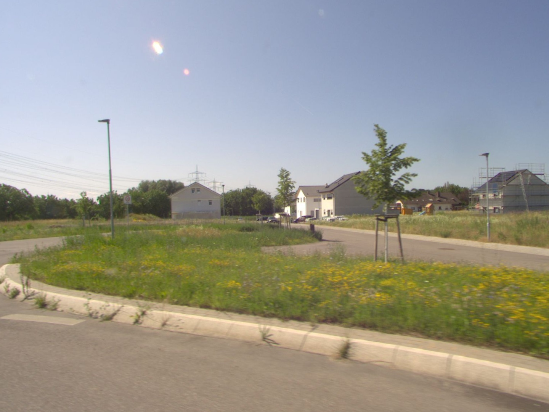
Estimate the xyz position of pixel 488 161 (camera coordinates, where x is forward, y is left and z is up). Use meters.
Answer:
(21.23, -12.61, 2.51)

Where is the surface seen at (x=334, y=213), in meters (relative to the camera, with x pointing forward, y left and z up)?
(67.64, -11.07, -1.26)

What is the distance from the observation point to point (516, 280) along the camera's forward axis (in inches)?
220

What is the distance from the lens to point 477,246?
1979 centimetres

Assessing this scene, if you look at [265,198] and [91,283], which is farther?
[265,198]

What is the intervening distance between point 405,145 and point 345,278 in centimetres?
633

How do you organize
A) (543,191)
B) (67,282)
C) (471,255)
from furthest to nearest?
1. (543,191)
2. (471,255)
3. (67,282)

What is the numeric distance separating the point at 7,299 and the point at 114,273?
1.94 meters

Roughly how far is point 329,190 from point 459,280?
62.8 m

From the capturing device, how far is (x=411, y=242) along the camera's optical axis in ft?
75.5

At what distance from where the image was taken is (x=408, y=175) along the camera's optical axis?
10438 mm

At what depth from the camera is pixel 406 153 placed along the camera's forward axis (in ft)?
35.7

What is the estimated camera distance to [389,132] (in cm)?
1119

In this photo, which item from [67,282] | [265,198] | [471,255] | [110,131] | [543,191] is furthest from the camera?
[543,191]

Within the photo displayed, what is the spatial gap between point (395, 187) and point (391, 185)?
0.49m

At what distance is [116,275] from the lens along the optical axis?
6.88 m

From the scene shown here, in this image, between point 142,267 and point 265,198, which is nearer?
point 142,267

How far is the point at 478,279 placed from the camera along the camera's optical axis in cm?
600

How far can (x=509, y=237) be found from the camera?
20.5 meters

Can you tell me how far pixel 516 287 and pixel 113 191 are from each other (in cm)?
2073

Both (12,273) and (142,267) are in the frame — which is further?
(12,273)

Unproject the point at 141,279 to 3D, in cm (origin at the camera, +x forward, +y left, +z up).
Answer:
(672, 232, -125)

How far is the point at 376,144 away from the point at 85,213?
41.4 meters
